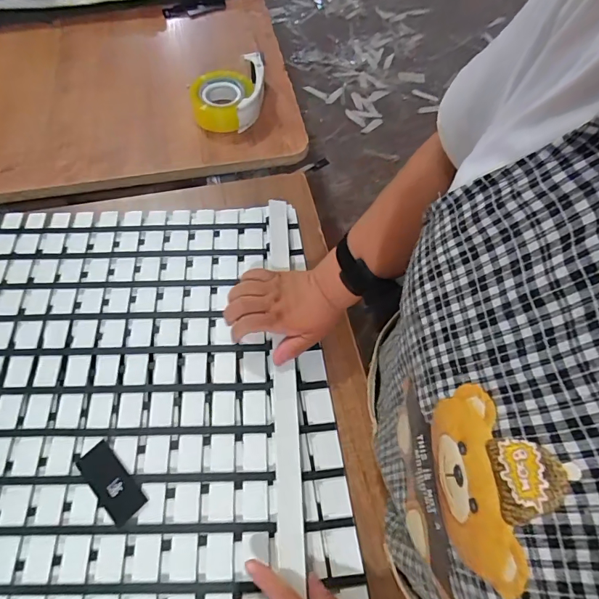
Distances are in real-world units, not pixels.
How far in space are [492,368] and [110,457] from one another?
17.55 inches

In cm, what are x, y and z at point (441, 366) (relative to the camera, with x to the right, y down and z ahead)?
(7.3, 3.4, 23.2)

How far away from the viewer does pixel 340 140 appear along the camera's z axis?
194.1cm

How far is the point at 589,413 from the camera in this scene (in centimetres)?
17.1

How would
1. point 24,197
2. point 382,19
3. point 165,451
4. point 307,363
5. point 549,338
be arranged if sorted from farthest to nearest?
point 382,19 > point 24,197 > point 307,363 > point 165,451 > point 549,338

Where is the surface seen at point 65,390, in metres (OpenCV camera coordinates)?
(-0.297, 0.114, 0.517)

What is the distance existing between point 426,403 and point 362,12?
8.751 feet

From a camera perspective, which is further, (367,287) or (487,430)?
(367,287)

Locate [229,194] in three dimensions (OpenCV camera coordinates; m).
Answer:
(-0.124, -0.184, 0.714)

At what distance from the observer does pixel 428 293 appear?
0.244 metres

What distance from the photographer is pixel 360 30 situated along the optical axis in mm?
2236

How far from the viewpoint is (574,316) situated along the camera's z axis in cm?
18.0

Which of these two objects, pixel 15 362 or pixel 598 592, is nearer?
pixel 598 592

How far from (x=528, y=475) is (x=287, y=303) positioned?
1.194 feet

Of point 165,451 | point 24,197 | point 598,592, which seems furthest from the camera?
point 24,197

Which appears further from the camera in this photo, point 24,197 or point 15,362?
point 24,197

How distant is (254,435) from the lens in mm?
509

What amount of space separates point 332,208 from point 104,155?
1.177 m

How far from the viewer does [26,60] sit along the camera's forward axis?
81.6 centimetres

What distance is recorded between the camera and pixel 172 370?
54.3 cm

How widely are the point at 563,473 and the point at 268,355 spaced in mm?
402

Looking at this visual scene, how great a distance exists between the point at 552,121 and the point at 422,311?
11.2 cm

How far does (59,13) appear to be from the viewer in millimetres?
890
